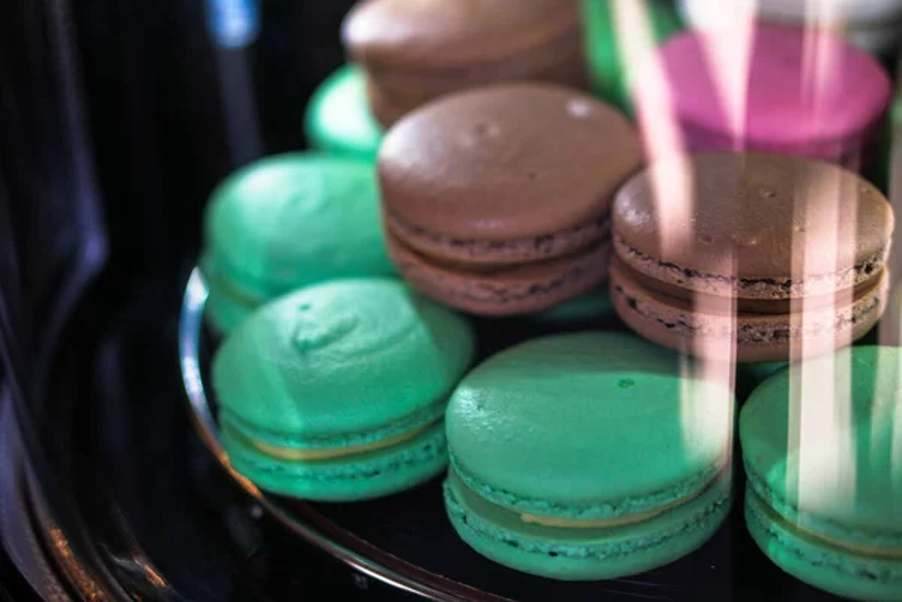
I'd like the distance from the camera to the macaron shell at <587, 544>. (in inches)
9.4 inches
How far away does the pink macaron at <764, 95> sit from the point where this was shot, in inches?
11.4 inches
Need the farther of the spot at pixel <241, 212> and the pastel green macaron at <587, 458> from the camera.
The spot at pixel <241, 212>
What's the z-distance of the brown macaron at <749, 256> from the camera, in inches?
9.5 inches
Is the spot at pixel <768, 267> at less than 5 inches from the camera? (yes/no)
No
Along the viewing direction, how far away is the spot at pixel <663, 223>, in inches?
9.9 inches
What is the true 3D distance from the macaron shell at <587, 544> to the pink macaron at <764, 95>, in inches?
3.8 inches
